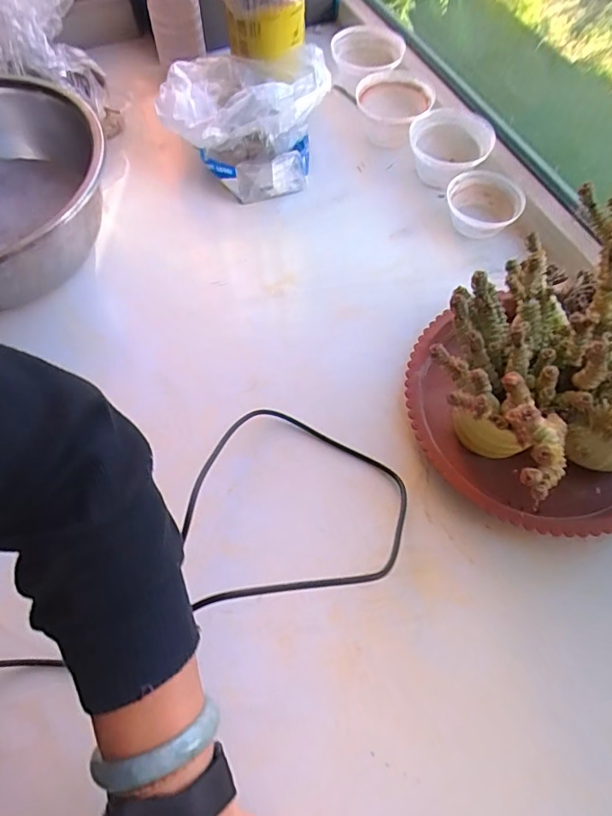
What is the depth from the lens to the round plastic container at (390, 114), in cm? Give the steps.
Edges: (355, 100), (435, 100)
Physical span across the view ≈ 10.3 cm
Apparent span = 435 − 355 = 80 px
Focal length ≈ 510 px
Depth = focal length × physical span / apparent span = 510 × 10.3 / 80 = 65.7 cm
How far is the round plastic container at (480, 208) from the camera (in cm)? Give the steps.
Edges: (446, 202), (526, 202)
Physical span across the view ≈ 9.2 cm
Apparent span = 526 − 446 = 80 px
Depth = focal length × physical span / apparent span = 510 × 9.2 / 80 = 58.6 cm
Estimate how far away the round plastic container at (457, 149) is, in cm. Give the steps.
Edges: (409, 141), (496, 141)
Physical span across the view ≈ 10.6 cm
Apparent span = 496 − 409 = 87 px
Depth = focal length × physical span / apparent span = 510 × 10.6 / 87 = 62.1 cm
